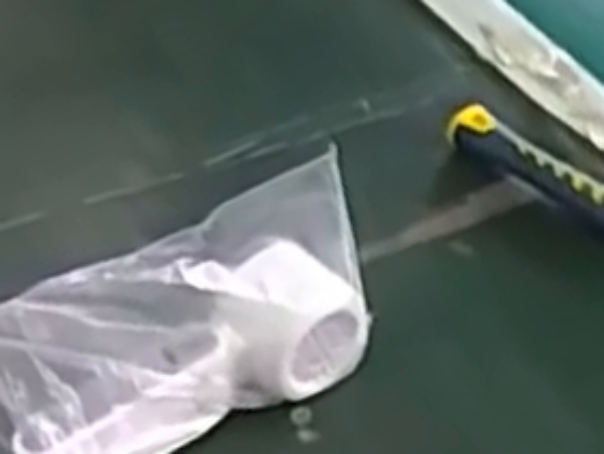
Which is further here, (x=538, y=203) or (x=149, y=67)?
(x=149, y=67)

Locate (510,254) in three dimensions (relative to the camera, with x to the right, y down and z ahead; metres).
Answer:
(0.102, 0.014, 0.735)

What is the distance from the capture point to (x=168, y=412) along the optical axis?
1.992 ft

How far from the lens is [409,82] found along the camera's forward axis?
0.841 metres

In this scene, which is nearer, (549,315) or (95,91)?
(549,315)

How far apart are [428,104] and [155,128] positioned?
0.493ft

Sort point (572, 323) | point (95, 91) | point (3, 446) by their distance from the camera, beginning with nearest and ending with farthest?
point (3, 446) → point (572, 323) → point (95, 91)

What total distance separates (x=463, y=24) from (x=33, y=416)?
40.9 centimetres

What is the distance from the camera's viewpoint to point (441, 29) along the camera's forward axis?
2.911 feet

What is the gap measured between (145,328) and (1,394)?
0.224ft

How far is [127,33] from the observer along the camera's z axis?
2.932 feet

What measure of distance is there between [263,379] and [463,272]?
13.9 cm

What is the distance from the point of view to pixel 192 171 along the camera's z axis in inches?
31.03

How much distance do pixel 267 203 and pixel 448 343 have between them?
0.115 meters

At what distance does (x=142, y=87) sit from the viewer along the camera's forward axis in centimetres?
84.5

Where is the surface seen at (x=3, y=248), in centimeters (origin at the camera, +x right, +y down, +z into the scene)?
(-15.5, 1.1, 75.1)

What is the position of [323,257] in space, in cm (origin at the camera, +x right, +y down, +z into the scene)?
(0.9, 1.4, 65.8)

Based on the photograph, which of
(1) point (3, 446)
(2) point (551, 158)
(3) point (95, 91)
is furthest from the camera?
(3) point (95, 91)

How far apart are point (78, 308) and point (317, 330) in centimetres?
10.5

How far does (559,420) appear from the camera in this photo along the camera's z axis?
0.653 metres

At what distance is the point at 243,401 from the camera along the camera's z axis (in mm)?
639

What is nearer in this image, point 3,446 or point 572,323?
point 3,446

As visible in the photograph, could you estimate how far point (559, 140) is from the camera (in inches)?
31.02
